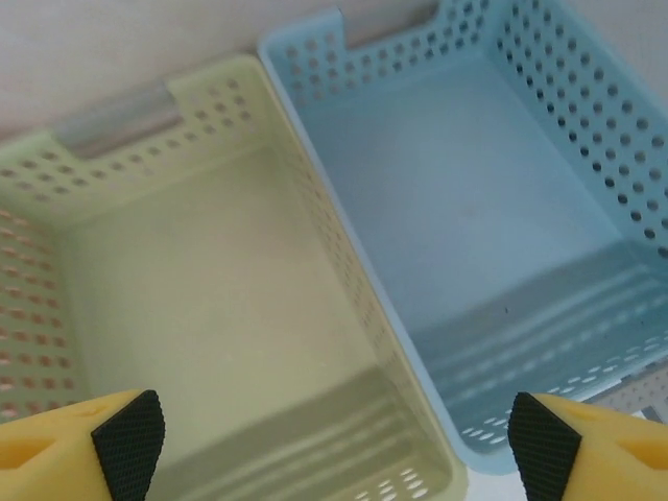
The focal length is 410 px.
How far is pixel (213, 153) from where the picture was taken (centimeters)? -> 33.3 cm
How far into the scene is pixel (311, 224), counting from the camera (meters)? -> 0.318 m
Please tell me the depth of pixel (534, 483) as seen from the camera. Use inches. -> 3.3 in
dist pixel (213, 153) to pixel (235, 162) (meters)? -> 0.018 m
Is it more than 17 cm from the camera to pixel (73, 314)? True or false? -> true
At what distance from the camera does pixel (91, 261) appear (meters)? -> 0.315 m
